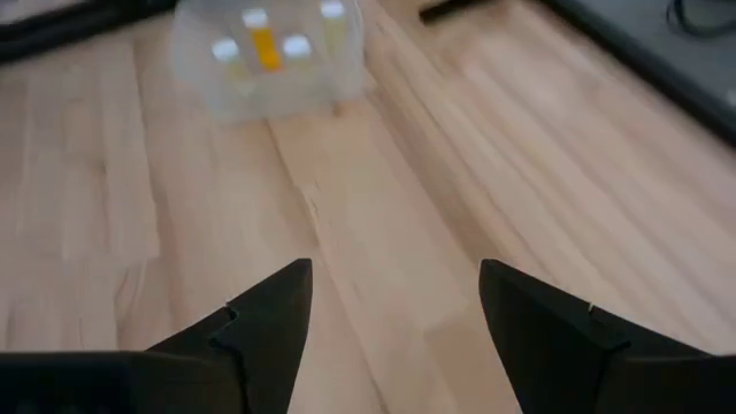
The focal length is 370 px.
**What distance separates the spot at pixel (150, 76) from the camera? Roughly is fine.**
0.48 meters

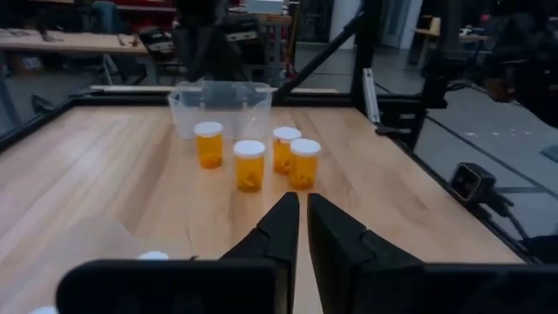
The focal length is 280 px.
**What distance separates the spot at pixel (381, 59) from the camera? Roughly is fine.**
4.32 meters

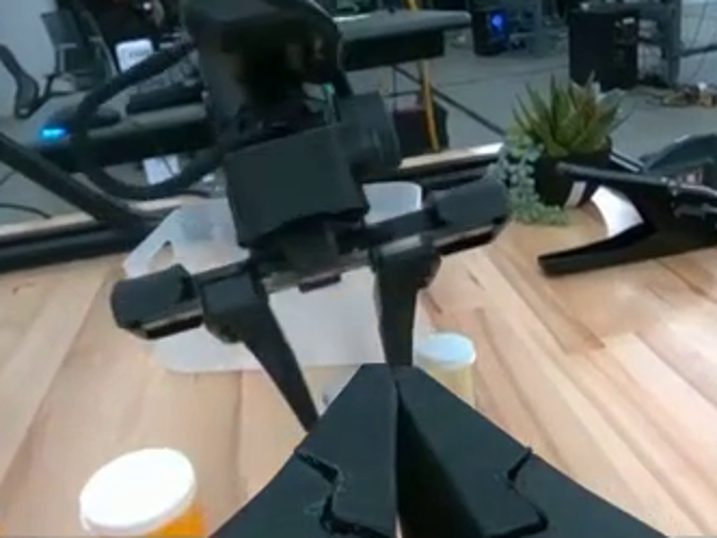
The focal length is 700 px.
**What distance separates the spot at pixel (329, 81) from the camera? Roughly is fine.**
0.30 meters

